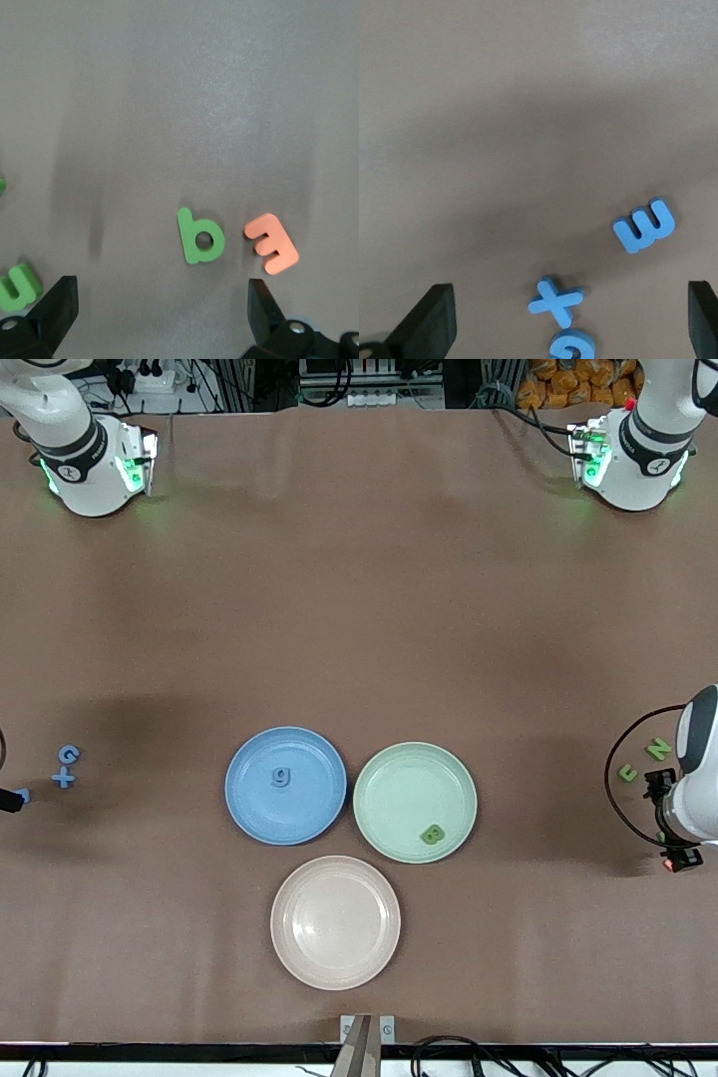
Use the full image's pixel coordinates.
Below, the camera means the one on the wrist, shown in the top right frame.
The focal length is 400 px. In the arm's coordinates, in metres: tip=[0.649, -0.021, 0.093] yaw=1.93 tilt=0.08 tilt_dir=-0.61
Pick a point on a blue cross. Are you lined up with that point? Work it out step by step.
Blue cross: pixel (556, 299)
Spot straight below the gripper: (589, 212)
Error right in the image ≈ -0.022 m
Error up in the image ≈ -0.060 m
Image right, in the arm's axes = (cos(yaw), sin(yaw)) = (cos(1.93), sin(1.93)) = (-0.352, 0.936)
Image up, in the arm's axes = (-sin(yaw), cos(yaw)) = (-0.936, -0.352)
Move = error right × image right + error up × image up = -0.022 × (-0.352, 0.936) + (-0.060) × (-0.936, -0.352) = (0.064, 0.001) m
Goal = tip + move = (0.649, -0.021) + (0.064, 0.001) = (0.713, -0.020) m
Length of the move = √(0.064² + 0.001²) = 0.064 m
Lined up (within 0.02 m)? 0.064 ≥ 0.02, so no
